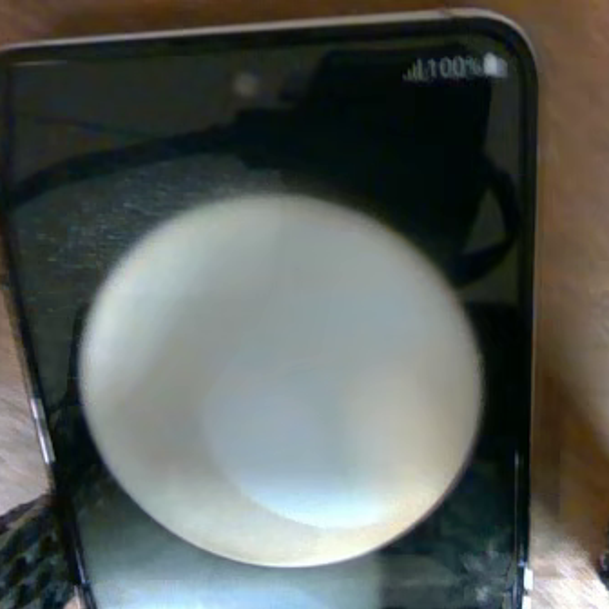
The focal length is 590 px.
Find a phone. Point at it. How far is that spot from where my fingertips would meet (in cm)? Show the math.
Where the fingertips would meet: at (351, 535), depth ≈ 9.5 cm
Phone: at (367, 111), depth ≈ 7.4 cm
Forward = object depth − fingertip depth = 7.4 − 9.5 = -2.1 cm
Right of the fingertips ≈ 0.2 cm
Down from the fingertips ≈ -6.1 cm
Straight-line distance = √(forward² + right² + down²) = √((-2.1)² + 0.2² + (-6.1)²) = 6.5 cm
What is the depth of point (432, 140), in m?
0.075
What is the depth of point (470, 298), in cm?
8.0
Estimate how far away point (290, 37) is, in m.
0.073
